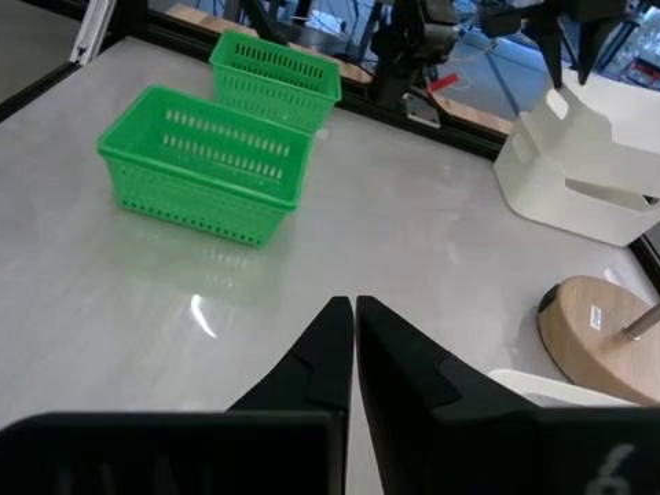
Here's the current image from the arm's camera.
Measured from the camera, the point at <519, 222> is 0.55 meters away.
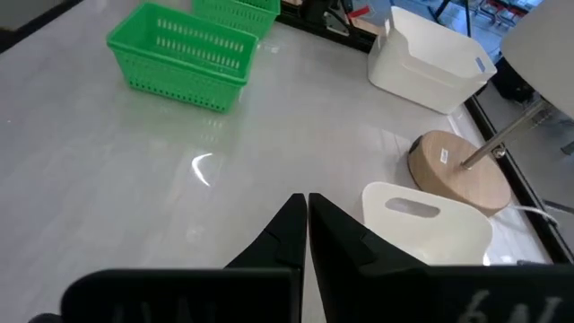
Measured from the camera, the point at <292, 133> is 0.39 meters away.
